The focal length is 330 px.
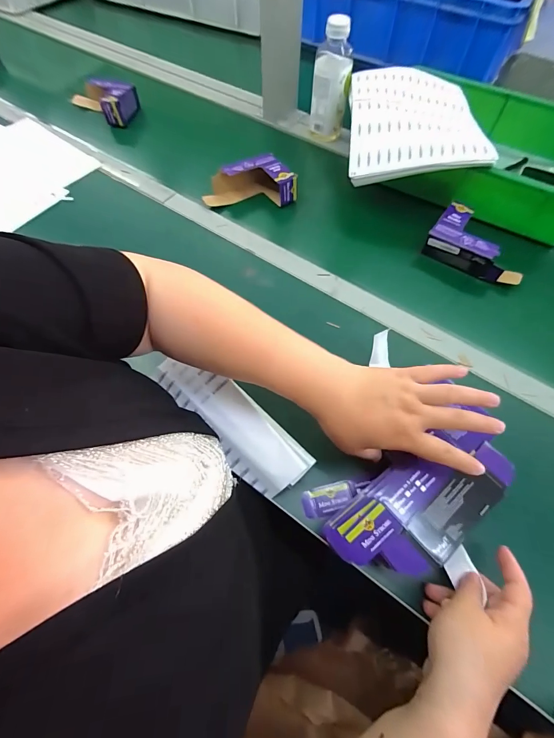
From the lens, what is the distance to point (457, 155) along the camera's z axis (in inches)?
20.27

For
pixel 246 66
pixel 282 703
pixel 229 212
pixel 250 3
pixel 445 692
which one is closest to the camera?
pixel 445 692

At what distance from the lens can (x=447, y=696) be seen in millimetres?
242

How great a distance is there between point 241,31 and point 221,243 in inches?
33.91

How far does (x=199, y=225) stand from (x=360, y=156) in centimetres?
30.3

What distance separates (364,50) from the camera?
881 mm

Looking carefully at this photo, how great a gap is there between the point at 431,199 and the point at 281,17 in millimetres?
777

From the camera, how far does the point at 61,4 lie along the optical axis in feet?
3.674

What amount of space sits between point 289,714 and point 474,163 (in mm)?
786

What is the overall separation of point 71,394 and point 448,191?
26.42 inches

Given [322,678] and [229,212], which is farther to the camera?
[229,212]

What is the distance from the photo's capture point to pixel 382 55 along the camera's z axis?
0.878 m

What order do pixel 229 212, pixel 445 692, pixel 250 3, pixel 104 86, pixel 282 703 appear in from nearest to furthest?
pixel 445 692 < pixel 282 703 < pixel 229 212 < pixel 104 86 < pixel 250 3

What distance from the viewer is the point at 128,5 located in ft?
3.468

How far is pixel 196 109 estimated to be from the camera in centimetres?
81.7

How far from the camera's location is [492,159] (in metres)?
0.506

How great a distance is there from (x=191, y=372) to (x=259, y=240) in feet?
0.954

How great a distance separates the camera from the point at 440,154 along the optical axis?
1.702 feet

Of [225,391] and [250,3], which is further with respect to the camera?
[250,3]

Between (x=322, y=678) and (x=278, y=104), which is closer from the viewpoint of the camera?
(x=322, y=678)

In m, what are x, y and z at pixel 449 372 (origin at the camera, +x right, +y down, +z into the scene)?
(0.166, 0.003, 0.317)

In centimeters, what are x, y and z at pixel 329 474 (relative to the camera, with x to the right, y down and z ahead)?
(6.3, 12.7, 39.6)

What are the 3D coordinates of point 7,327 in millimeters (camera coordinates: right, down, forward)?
(-165, -26, 201)
